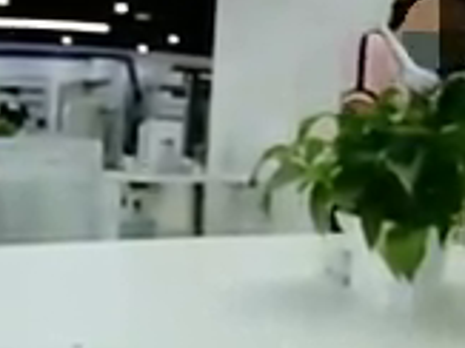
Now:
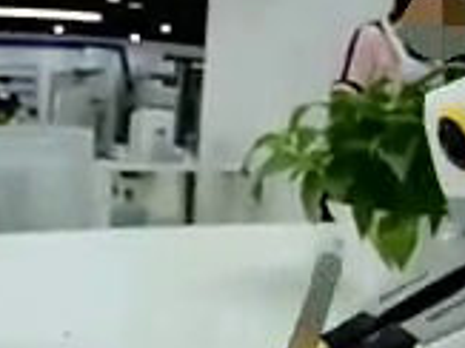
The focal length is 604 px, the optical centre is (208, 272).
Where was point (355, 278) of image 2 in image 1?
[363, 289]
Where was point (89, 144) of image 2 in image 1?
[98, 155]
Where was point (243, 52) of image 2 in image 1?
[251, 63]
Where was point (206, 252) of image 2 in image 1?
[215, 264]
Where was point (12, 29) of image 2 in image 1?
[21, 40]
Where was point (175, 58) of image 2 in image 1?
[183, 69]
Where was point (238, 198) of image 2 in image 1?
[246, 209]
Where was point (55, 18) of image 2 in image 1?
[63, 29]
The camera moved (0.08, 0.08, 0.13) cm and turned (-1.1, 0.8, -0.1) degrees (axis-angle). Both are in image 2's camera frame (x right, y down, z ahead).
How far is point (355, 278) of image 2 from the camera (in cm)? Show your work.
Same point in image 1: (363, 289)
Lens distortion: small
Without the rotation = (363, 289) rotated by (1.1, -0.8, 0.1) degrees = (354, 278)
Parallax in x = 354 − 355 = -1 px, too small to triangulate
Depth by eye ≈ 87.8 cm
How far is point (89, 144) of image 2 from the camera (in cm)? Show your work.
Same point in image 1: (98, 155)
Lens distortion: small
Without the rotation = (98, 155) rotated by (1.1, -0.8, 0.1) degrees = (89, 142)
Parallax in y = 142 − 144 = -2 px, too small to triangulate
Depth by eye ≈ 176.5 cm
